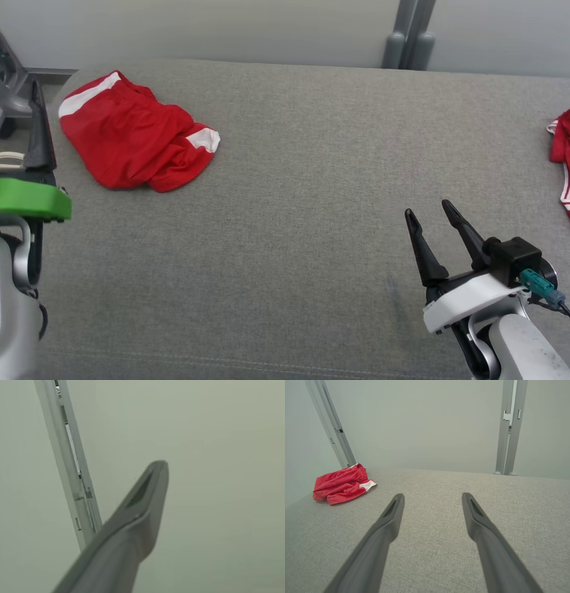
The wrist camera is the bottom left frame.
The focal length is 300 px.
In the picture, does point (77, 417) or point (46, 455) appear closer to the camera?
point (46, 455)

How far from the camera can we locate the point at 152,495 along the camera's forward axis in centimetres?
9.3

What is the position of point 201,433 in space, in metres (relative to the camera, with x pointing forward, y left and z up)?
(0.736, -0.148, 0.135)

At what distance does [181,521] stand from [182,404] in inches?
12.65

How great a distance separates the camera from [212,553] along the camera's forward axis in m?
0.830

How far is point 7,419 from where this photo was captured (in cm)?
72.6

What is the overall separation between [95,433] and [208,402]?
33.2cm

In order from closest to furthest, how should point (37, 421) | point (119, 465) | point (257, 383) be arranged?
point (257, 383), point (37, 421), point (119, 465)

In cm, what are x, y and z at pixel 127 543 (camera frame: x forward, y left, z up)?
(8.1, 0.3, -1.5)

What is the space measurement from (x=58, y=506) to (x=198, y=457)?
35.5cm

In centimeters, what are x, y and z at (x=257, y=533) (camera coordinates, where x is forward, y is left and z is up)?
(75.4, -30.0, -12.8)

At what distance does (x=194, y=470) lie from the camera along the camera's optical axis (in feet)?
2.549

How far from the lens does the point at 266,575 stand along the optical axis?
779mm

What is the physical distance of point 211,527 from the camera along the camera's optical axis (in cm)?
80.6

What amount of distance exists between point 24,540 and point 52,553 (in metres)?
0.069

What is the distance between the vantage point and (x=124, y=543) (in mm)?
81

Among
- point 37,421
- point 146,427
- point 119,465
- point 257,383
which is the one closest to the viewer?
point 257,383

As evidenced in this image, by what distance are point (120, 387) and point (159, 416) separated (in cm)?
12.8

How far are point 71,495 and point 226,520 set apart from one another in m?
0.397

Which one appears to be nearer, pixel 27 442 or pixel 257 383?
pixel 257 383

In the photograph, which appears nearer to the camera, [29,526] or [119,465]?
[29,526]

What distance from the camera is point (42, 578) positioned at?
0.779 metres

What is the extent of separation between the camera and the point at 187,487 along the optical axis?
801 millimetres
